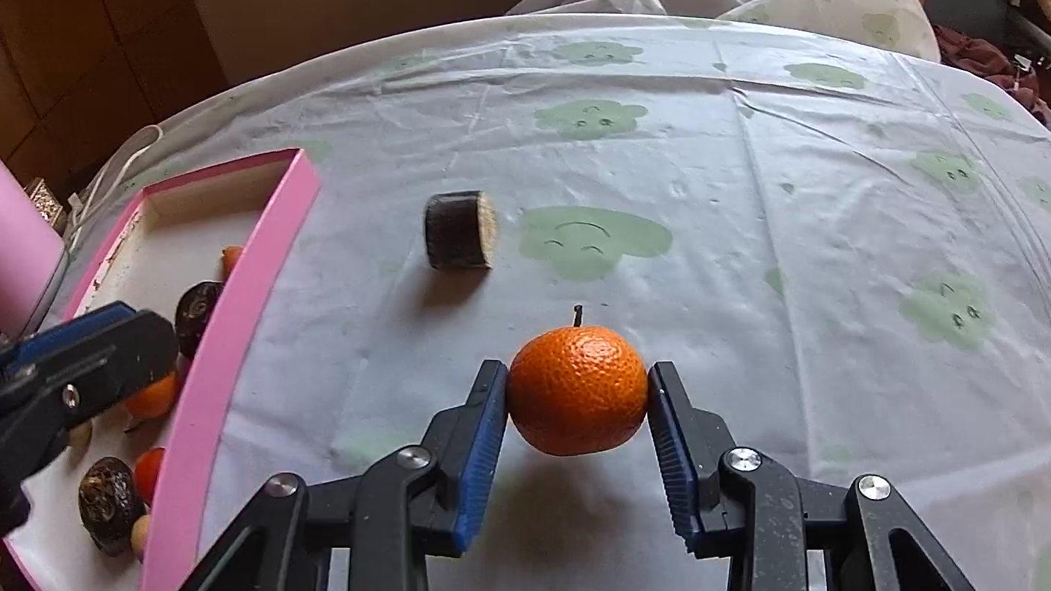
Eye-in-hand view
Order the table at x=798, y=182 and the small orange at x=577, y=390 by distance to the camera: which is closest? The small orange
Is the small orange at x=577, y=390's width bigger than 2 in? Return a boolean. False
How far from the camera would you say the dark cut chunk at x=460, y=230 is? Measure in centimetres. Approximately 17.5 cm
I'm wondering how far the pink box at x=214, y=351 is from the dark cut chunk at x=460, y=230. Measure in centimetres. Approximately 12.4 cm
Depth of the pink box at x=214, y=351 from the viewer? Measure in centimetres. Approximately 14.2 cm
